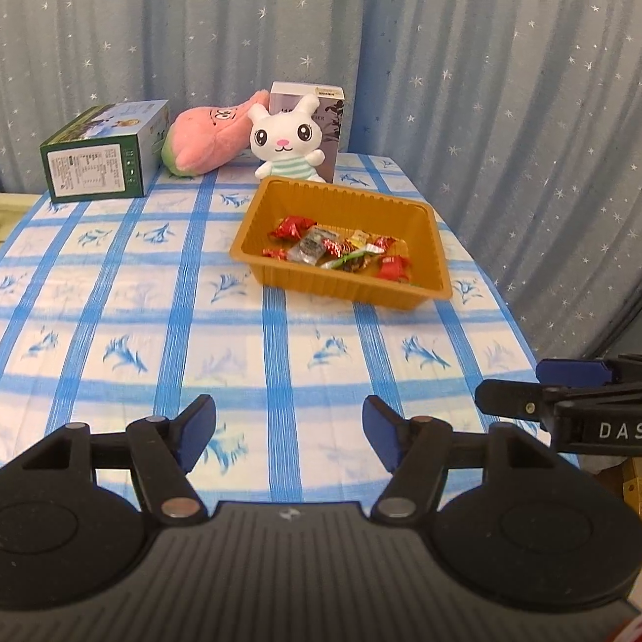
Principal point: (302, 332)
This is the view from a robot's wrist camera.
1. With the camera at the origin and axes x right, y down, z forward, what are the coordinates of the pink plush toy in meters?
[-0.154, -0.325, 0.617]
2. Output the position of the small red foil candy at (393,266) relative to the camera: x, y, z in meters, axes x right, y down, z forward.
[0.143, -0.064, 0.495]
